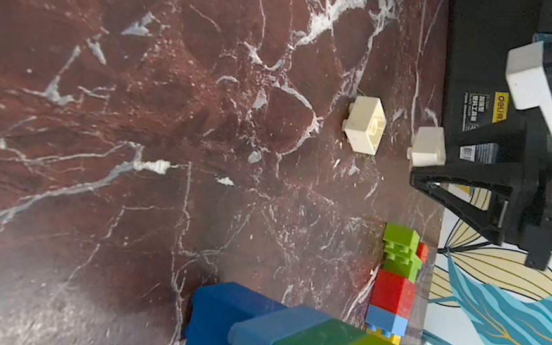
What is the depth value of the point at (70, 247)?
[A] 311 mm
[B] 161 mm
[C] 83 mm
B
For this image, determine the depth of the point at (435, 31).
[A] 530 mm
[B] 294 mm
A
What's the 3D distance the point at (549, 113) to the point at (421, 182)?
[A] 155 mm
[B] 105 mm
B
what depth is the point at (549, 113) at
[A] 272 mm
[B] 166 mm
A
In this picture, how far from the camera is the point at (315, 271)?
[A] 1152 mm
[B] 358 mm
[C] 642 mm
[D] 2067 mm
B
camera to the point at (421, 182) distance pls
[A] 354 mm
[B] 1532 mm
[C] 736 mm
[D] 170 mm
A
